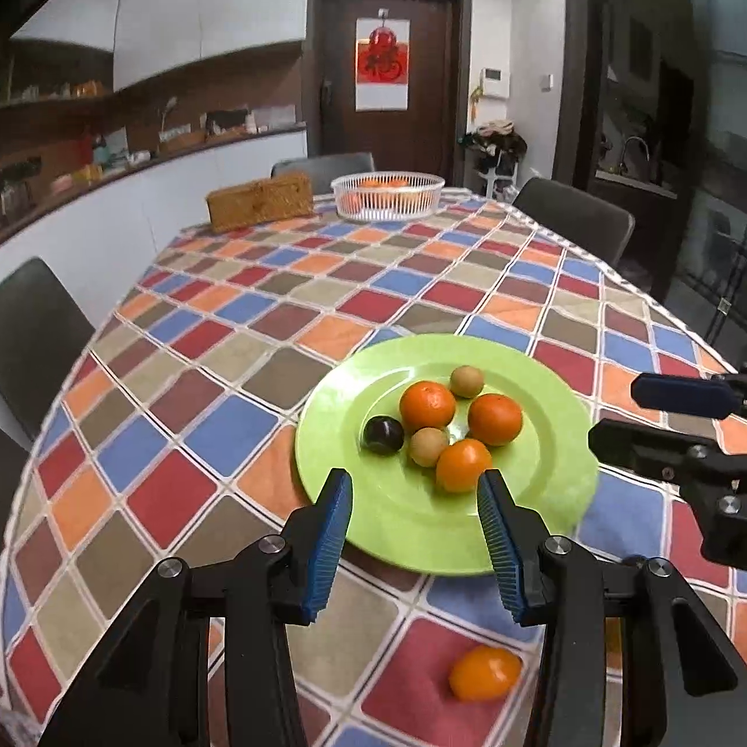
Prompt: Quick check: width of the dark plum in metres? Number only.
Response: 0.028

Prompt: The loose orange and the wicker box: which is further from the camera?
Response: wicker box

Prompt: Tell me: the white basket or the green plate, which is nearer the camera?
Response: green plate

